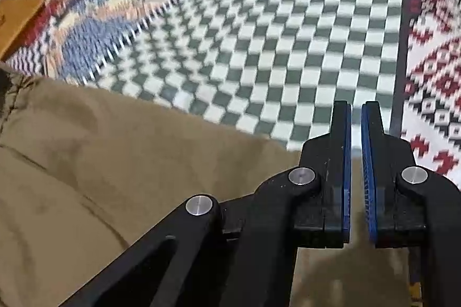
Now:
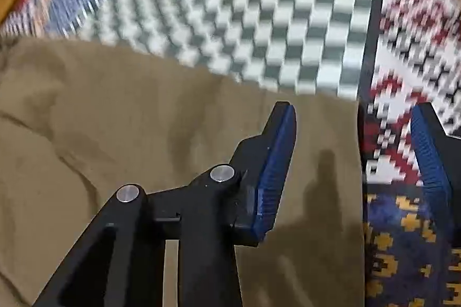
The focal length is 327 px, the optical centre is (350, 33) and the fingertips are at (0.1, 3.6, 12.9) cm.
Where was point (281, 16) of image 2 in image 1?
[308, 77]
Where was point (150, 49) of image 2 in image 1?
[174, 103]
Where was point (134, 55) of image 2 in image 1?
[162, 109]
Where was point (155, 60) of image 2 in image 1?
[184, 115]
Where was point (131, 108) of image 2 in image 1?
[158, 163]
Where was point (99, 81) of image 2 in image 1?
[129, 133]
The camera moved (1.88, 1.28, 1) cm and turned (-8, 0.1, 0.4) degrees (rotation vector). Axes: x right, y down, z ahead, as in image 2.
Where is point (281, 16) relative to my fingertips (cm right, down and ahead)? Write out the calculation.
Same point in image 1: (308, 77)
Lens distortion: small
Without the rotation = (308, 77) rotated by (8, -0.1, -0.4) degrees = (308, 31)
Parallax in x = 308 - 281 = 27 px
Pixels from centre = 308 - 350 = -42 px
Depth = (focal length * move right - pixels from centre * move ahead) / parallax = (327 * 1.88 - (-42) * 1) / 27 = (614.76 - (-42)) / 27 = 656.76 / 27 = 24.3 cm
Right of the camera = (x - centre x) * depth / focal length = (281 - 350) * 24.3 / 327 = -5.1 cm
Down from the camera = (y - centre y) * depth / focal length = (16 - 33) * 24.3 / 327 = -1.3 cm
From the fingertips = (right, down, depth) - fingertips = (-5.1, -1.3, 24.3) - (0.1, 3.6, 12.9) = (-5.2, -4.9, 11.4) cm
Between the fingers? no
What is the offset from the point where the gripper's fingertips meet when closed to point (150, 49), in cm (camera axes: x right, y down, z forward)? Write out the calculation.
Same point in image 1: (174, 103)
Lens distortion: too large to triangulate
Depth by eye: about 22.7 cm
Right of the camera: about -16.1 cm
Down from the camera: about 1.3 cm
From the fingertips = (right, down, depth) - fingertips = (-16.1, 1.3, 22.7) - (0.1, 3.6, 12.9) = (-16.2, -2.3, 9.8) cm
Between the fingers? no
